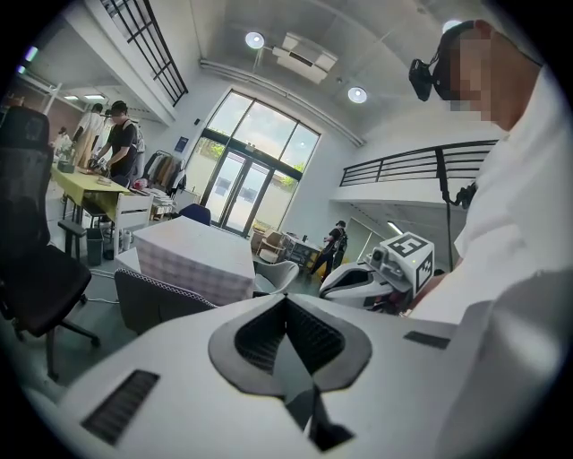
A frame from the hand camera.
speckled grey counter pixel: speckled grey counter not visible
the table at (193, 255) range from camera: 0.62m
